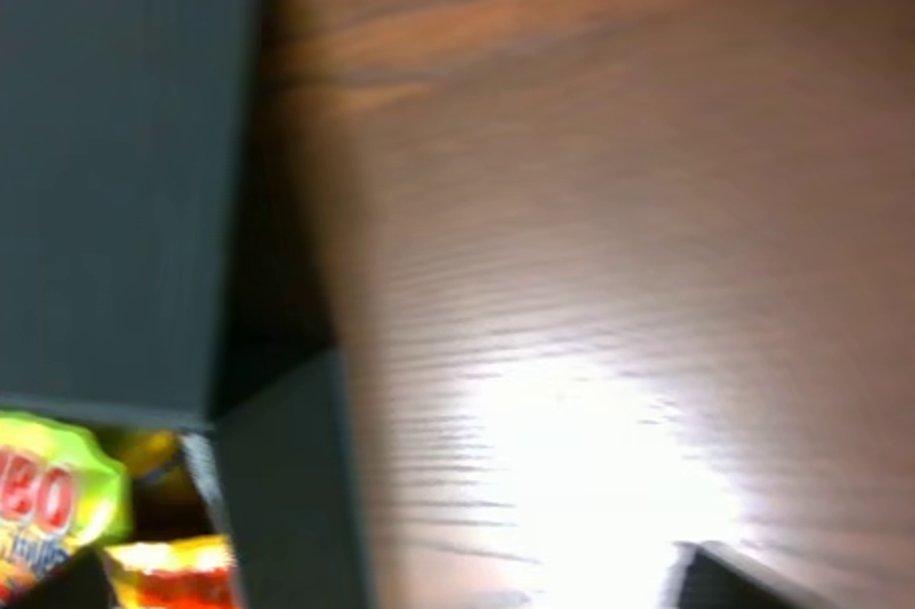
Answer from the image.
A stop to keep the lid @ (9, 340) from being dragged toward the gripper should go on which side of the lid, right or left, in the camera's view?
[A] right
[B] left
[A] right

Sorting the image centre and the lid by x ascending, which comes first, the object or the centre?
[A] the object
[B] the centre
[A] the object

